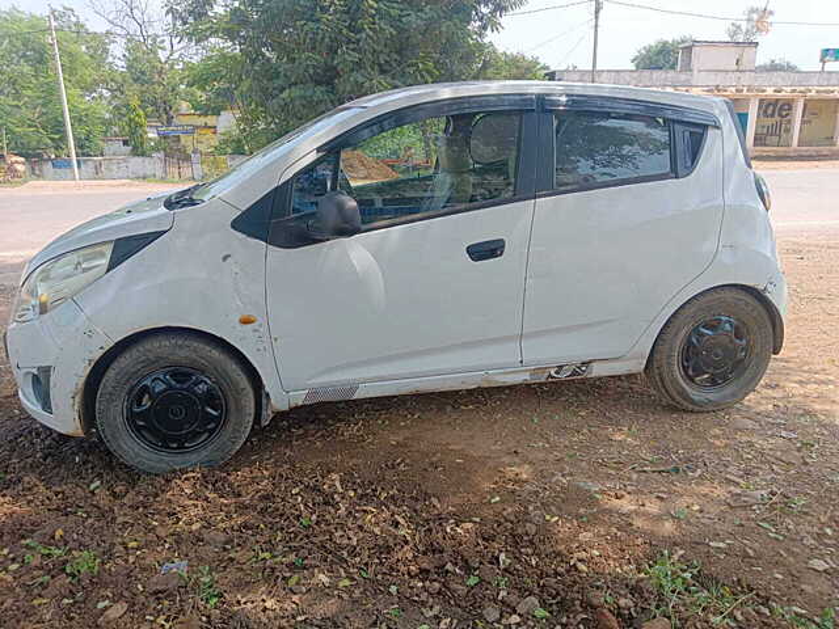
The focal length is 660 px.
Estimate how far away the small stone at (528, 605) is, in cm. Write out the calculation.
Endpoints: (515, 607), (540, 607)
Actual size ≈ 8.9 cm
Size in pixels = 540 - 515 = 25 px
Distance from the camera = focal length · actual size / size in pixels = 660 · 8.9 / 25 = 235.0 cm
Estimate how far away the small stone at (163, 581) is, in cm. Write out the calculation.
Endpoints: (147, 584), (182, 581)
Actual size ≈ 13.1 cm
Size in pixels = √((182 - 147)² + (584 - 581)²) = 35 px
Distance from the camera = focal length · actual size / size in pixels = 660 · 13.1 / 35 = 247.0 cm
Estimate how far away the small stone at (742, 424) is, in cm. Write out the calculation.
Endpoints: (730, 421), (757, 427)
Actual size ≈ 16.7 cm
Size in pixels = √((757 - 730)² + (427 - 421)²) = 28 px
Distance from the camera = focal length · actual size / size in pixels = 660 · 16.7 / 28 = 393.6 cm
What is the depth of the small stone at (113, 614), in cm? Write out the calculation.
Endpoints: (102, 625), (125, 602)
Actual size ≈ 11.7 cm
Size in pixels = √((125 - 102)² + (625 - 602)²) = 33 px
Distance from the camera = focal length · actual size / size in pixels = 660 · 11.7 / 33 = 234.0 cm
